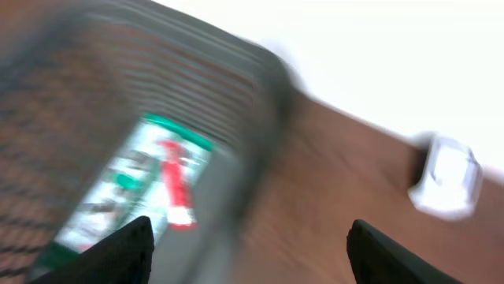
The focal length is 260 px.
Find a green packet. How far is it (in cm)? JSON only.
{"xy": [127, 196], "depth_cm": 43.3}
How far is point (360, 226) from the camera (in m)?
0.089
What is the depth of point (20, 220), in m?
0.343
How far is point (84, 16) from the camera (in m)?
0.315
